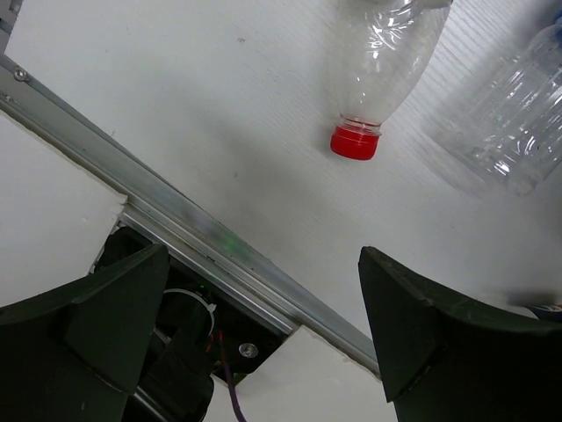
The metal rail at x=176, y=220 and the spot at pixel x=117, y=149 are 8 cm apart.
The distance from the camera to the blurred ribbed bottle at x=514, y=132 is 25 cm.
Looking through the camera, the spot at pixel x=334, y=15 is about 24 cm away.
